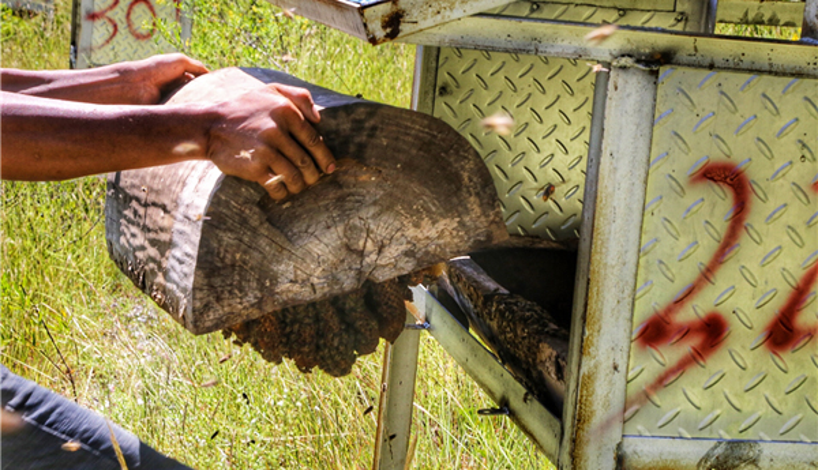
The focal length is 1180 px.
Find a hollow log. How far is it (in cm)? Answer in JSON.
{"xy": [310, 230], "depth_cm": 120.9}
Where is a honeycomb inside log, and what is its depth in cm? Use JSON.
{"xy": [330, 327], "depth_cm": 130.5}
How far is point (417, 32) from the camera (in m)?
1.07
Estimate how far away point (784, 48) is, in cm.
111.2
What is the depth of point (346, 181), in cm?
121.8
